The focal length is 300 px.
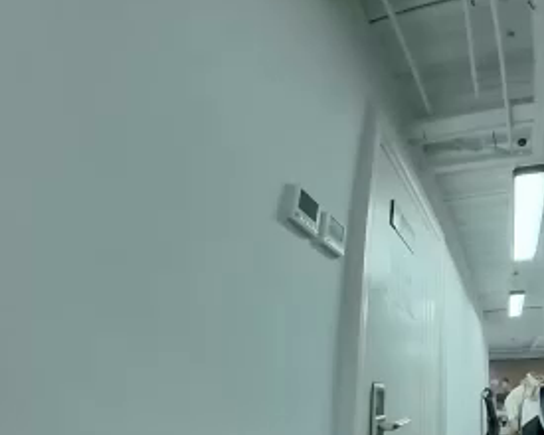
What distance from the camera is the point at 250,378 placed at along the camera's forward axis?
472mm

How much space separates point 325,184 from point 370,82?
0.65 metres

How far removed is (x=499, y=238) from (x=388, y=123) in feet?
7.11

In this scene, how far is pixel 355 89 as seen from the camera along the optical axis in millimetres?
1036

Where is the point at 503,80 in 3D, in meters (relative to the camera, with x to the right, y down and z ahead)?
(0.864, -0.648, 0.997)

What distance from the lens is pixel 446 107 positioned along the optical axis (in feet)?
5.02

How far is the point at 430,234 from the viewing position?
161.6cm

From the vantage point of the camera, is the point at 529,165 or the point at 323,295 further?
the point at 529,165

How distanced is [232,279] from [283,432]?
293mm

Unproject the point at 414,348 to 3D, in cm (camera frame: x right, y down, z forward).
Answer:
(58.1, 56.1, 110.2)

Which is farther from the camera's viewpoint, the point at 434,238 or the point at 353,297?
the point at 434,238

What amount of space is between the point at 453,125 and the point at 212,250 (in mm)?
1351

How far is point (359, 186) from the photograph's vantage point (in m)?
0.93

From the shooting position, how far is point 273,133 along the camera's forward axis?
0.66m

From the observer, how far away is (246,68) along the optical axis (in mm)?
628

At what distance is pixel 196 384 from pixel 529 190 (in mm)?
1906

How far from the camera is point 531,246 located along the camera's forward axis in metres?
1.82

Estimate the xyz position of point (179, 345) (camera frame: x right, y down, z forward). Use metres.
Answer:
(-0.134, 0.161, 0.406)

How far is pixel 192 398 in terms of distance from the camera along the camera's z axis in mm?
391

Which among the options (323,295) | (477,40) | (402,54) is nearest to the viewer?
(323,295)

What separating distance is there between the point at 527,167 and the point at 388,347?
1321 mm

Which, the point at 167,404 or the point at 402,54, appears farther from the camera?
the point at 402,54

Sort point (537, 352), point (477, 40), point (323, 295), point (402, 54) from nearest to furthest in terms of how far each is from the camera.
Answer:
point (323, 295), point (477, 40), point (402, 54), point (537, 352)
